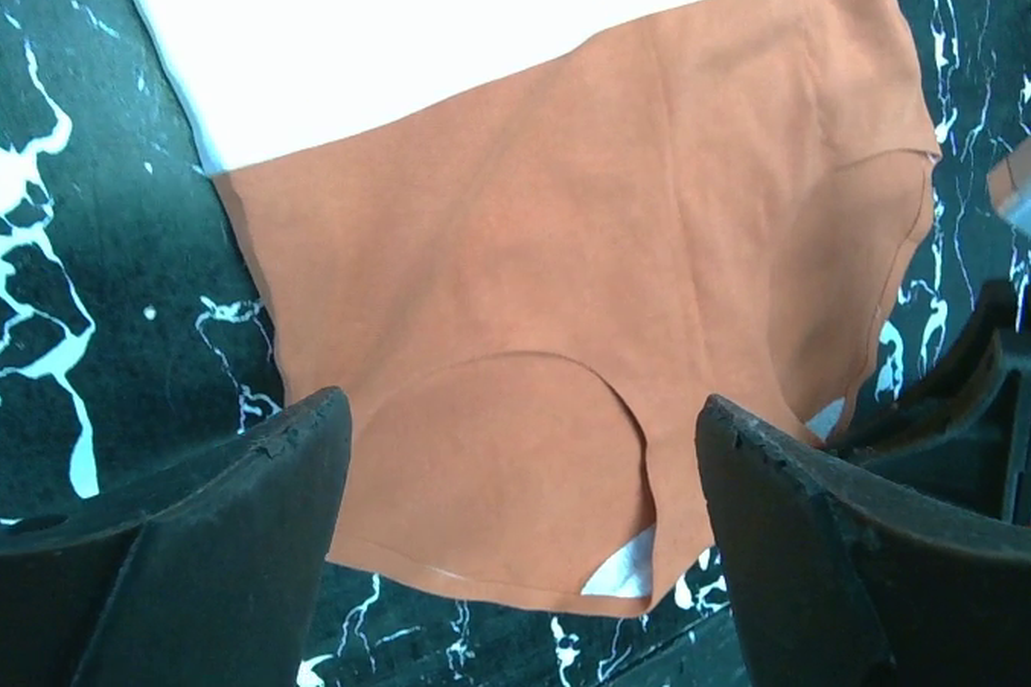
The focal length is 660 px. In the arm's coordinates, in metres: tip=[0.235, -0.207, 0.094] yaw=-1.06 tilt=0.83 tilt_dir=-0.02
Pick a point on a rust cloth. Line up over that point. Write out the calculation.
Rust cloth: at (608, 244)
Going straight down, the gripper lands at: (407, 341)
Error right in the image ≈ 0.078 m
Error up in the image ≈ 0.029 m
Image right, in the arm's axes = (cos(yaw), sin(yaw)) = (cos(-1.06), sin(-1.06)) = (0.489, -0.872)
Image up, in the arm's axes = (-sin(yaw), cos(yaw)) = (0.872, 0.489)
Move = error right × image right + error up × image up = 0.078 × (0.489, -0.872) + 0.029 × (0.872, 0.489) = (0.063, -0.054) m
Target = tip + move = (0.235, -0.207) + (0.063, -0.054) = (0.298, -0.261) m
Distance to move = √(0.063² + (-0.054)²) = 0.083 m
Lined up before the move (within 0.02 m)? 0.083 ≥ 0.02, so no
